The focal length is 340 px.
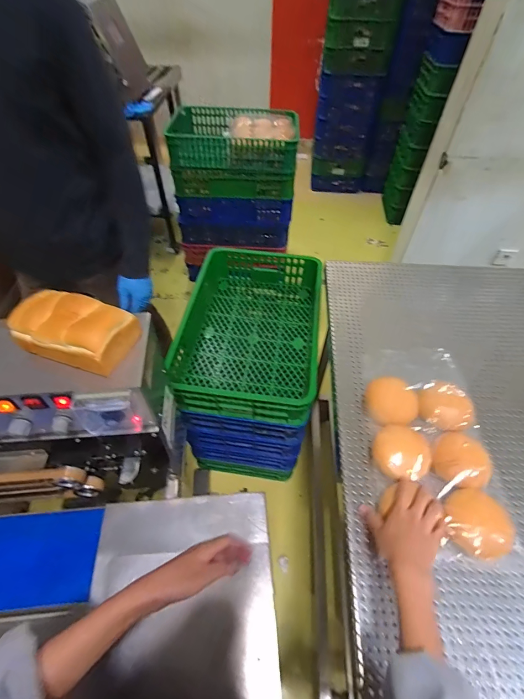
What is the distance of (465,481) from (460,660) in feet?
0.78

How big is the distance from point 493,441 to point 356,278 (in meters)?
0.51

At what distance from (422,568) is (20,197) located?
1205mm

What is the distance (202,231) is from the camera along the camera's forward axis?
194.2 centimetres

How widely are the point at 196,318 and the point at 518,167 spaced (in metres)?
1.46

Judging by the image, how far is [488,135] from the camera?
4.403ft

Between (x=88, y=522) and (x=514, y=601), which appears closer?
(x=514, y=601)

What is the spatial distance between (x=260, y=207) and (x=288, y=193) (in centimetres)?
15.9

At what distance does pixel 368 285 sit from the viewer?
0.94 m

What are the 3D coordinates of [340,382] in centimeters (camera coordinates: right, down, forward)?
(16.7, 7.0, 73.0)

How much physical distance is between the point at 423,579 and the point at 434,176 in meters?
1.57

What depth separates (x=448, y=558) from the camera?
0.52 m

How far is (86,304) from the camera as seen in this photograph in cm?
46.5

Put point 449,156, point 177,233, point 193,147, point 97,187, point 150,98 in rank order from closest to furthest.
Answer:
1. point 97,187
2. point 449,156
3. point 193,147
4. point 150,98
5. point 177,233

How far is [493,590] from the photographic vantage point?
19.81 inches

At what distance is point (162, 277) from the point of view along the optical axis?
2157 mm

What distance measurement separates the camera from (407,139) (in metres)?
2.29

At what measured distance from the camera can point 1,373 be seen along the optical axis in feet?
2.00

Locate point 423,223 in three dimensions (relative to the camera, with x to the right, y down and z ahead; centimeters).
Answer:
(76.2, -59.3, 161.0)

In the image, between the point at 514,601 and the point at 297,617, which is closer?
the point at 514,601

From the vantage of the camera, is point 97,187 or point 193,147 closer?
point 97,187

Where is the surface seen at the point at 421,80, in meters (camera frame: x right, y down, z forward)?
(0.963, -1.623, 2.063)

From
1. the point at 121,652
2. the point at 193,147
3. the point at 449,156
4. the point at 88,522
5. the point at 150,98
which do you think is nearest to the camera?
the point at 121,652
